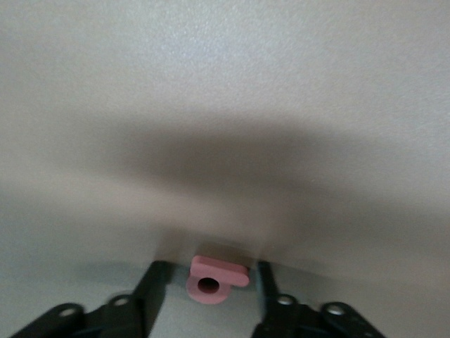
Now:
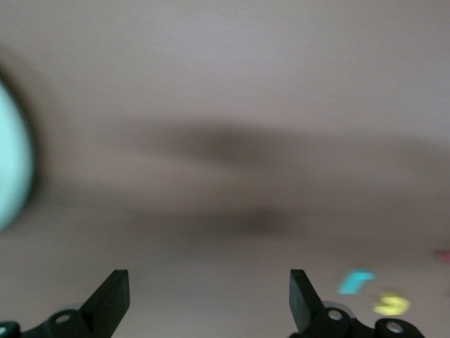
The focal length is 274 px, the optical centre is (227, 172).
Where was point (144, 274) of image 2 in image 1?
out of view
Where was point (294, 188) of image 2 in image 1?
[204, 157]
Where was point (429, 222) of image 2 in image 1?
out of view
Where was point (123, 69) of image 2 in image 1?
out of view
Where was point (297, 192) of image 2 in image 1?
[210, 166]
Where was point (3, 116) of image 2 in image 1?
out of view
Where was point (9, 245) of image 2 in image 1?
out of view
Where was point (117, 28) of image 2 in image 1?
out of view
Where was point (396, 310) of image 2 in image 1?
out of view
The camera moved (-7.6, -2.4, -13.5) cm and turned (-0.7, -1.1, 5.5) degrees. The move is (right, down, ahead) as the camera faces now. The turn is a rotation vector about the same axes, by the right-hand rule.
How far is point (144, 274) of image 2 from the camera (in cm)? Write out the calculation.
Match in image 1: out of view, so can't triangulate
Estimated depth ≈ 30.1 cm
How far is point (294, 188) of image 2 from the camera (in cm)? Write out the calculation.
Match in image 1: (204, 157)
Lens distortion: small
With the camera's turn undone = (204, 157) rotated by (0.7, 1.1, -5.5) degrees = (208, 156)
Shift in x = 208 - 294 = -86 px
Pixels from centre = 208 - 227 = -19 px
Depth = (focal length · move right - pixels from centre · move ahead) / shift = (274 · (-7.6) - (-19) · (-13.5)) / (-86) = (-2082.4 - 256.5) / (-86) = -2338.9 / (-86) = 27.2 cm
